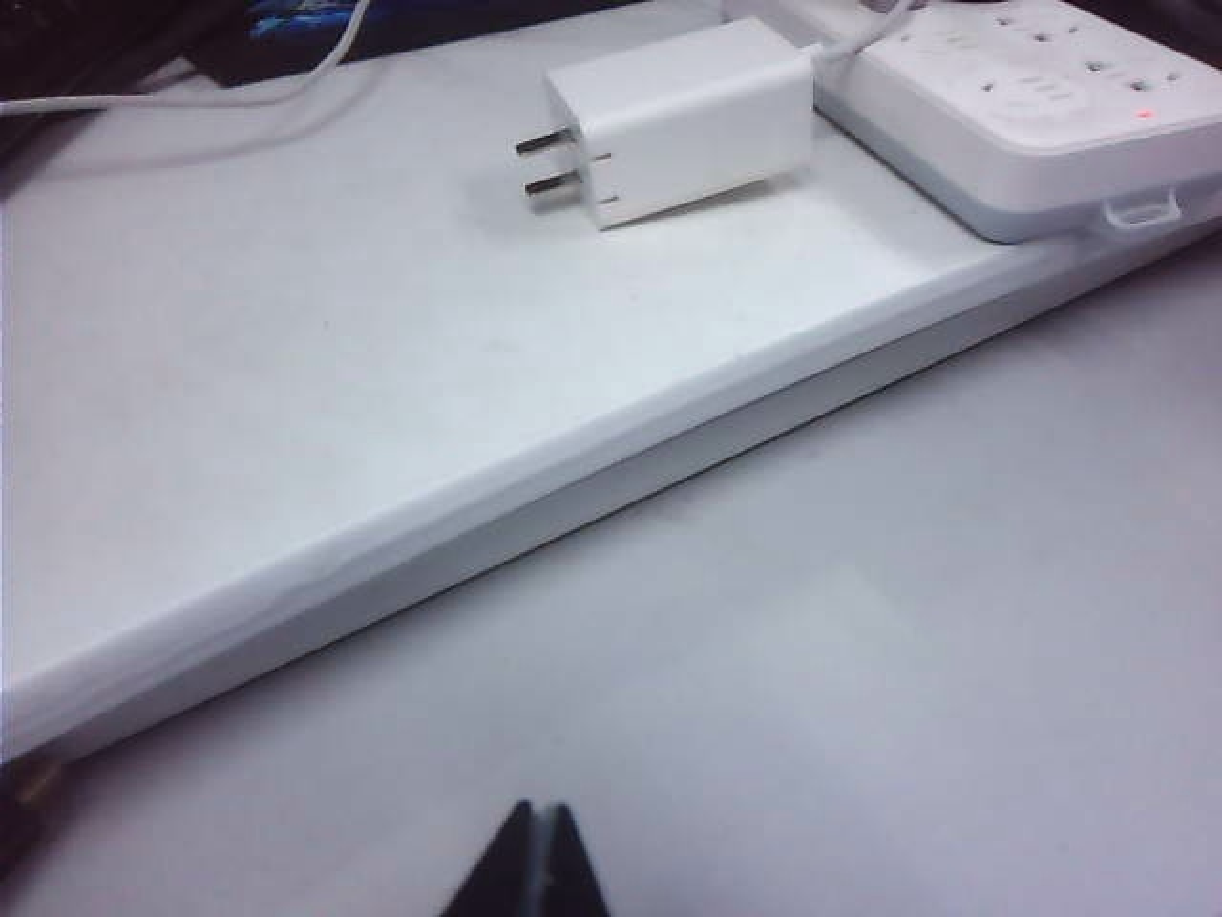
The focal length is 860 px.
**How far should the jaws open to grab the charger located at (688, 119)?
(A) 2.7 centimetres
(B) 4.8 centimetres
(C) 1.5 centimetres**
B

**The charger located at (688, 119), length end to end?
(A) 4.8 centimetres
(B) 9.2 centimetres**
B

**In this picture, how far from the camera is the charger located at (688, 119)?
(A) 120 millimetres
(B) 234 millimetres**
B

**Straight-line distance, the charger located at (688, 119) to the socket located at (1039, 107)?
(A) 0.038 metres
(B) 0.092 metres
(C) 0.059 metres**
B

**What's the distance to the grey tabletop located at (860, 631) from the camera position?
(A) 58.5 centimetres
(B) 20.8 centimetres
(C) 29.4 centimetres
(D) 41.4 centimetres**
B

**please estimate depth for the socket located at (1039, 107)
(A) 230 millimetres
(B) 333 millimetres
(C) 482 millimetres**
A

